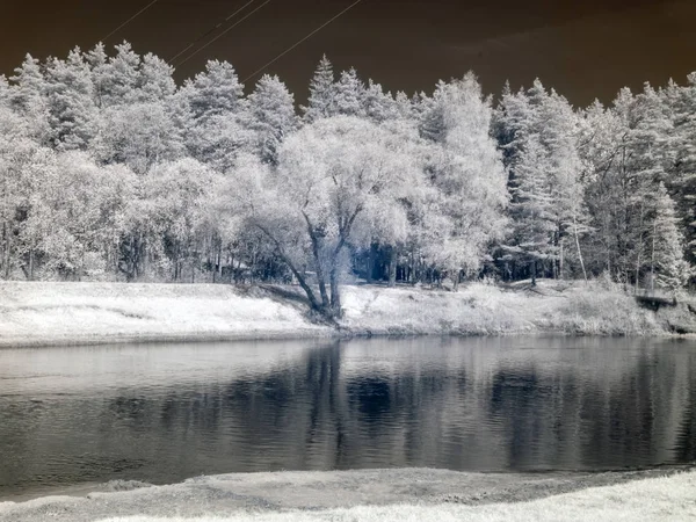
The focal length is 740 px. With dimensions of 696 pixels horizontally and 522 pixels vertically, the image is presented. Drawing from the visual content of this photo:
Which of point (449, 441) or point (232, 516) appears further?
point (449, 441)

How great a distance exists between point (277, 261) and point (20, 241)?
24357mm

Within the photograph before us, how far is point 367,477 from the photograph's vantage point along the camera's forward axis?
68.3 feet

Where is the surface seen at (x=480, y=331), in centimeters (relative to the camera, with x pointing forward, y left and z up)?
(6888, -1229, -649)

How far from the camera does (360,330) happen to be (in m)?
65.4

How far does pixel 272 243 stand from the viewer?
6812cm

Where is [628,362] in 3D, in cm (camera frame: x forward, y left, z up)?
(4928, -1855, -672)

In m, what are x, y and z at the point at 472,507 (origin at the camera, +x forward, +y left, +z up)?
(16.02, -2.68, -5.30)

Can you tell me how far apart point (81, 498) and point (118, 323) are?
131 ft

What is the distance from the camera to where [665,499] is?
16.3m

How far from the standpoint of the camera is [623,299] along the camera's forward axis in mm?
72812

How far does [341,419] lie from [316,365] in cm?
1536

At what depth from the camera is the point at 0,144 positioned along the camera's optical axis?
60.5 meters

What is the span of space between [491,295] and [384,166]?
18.9 metres

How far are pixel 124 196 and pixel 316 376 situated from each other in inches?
1337

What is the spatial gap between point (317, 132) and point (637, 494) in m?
53.6

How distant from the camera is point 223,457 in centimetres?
2338

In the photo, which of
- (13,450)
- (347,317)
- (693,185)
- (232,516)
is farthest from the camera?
(693,185)

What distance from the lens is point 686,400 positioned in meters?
35.3

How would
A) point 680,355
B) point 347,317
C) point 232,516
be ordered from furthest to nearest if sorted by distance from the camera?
point 347,317
point 680,355
point 232,516

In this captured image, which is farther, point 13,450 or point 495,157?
point 495,157

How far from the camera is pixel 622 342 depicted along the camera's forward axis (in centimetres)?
6284

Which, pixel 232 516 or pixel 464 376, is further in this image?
pixel 464 376
